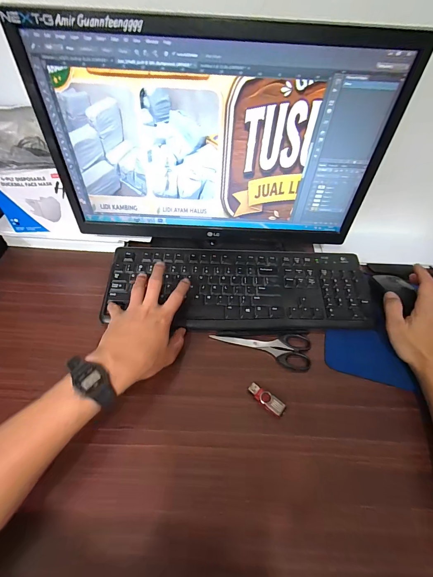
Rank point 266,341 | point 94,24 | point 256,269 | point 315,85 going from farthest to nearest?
point 256,269, point 266,341, point 315,85, point 94,24

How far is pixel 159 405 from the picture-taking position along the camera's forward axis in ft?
1.253

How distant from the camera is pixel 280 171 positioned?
0.396 meters

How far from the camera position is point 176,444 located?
14.21 inches

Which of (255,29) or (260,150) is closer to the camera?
(255,29)

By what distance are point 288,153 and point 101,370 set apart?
0.349 metres

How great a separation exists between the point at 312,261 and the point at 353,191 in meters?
0.142

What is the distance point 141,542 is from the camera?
12.38 inches

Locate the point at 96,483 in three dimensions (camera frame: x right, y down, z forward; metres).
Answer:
(-0.138, 0.224, 0.332)

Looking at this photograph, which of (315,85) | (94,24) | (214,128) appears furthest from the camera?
(214,128)

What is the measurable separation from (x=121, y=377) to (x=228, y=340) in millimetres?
176

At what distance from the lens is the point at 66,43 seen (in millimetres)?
298

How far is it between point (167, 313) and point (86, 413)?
15.0 centimetres

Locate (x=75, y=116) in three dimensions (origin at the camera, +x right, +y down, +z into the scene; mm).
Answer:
(-172, -210, 352)

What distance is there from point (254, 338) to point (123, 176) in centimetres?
30.8

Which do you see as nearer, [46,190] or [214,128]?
[214,128]

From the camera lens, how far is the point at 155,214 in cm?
44.9

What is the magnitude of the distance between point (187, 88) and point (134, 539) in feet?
1.655

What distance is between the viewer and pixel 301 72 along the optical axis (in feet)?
1.029

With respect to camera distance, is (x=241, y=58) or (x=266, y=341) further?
(x=266, y=341)

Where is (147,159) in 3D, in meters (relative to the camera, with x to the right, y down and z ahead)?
(-0.092, -0.173, 0.387)

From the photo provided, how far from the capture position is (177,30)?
0.953 feet

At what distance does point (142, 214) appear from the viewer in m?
0.453
